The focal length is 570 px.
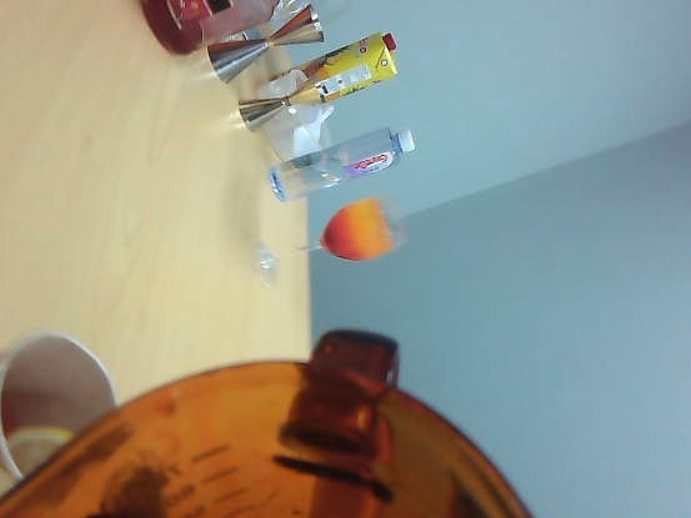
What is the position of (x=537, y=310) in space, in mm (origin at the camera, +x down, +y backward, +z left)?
(177, -1954, -665)

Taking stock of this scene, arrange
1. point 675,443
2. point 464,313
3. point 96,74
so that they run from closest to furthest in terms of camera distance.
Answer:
point 96,74, point 675,443, point 464,313

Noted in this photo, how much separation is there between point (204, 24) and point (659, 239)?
1.81 m

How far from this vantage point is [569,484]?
1.57 meters

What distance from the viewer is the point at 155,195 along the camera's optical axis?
579 millimetres

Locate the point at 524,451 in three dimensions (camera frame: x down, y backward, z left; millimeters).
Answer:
(567, -1670, -526)

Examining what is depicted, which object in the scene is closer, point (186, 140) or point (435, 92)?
point (186, 140)

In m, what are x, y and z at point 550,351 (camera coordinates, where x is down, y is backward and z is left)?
(0.301, -1.841, -0.667)

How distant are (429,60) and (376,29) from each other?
0.722 feet

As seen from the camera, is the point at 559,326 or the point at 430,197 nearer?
the point at 559,326

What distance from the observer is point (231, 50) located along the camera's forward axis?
83.8cm

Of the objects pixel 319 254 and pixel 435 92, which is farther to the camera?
pixel 319 254

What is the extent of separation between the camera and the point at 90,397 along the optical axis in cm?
30.0

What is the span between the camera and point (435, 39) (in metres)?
1.93

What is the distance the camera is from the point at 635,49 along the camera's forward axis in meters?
1.99

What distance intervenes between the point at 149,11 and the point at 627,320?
1.68m

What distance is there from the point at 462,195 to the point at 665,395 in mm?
1130

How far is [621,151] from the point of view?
7.555 ft

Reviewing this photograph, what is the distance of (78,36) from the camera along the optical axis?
21.06 inches

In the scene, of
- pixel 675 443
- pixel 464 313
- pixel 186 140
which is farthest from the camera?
pixel 464 313

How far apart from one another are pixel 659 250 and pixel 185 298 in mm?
1844

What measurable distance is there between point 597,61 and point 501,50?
36.5 cm

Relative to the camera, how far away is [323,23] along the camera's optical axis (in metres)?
0.88
